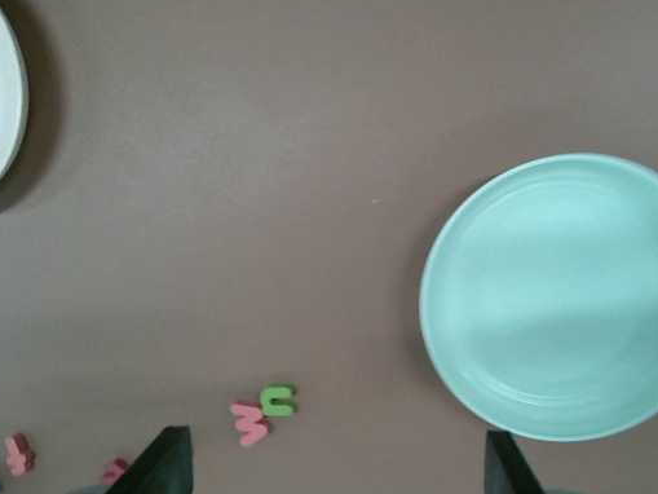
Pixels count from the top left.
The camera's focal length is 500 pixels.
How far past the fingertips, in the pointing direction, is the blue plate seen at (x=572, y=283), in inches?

7.6 in.

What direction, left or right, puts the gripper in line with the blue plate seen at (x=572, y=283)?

Right.

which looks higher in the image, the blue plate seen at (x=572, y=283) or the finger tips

The blue plate seen at (x=572, y=283).

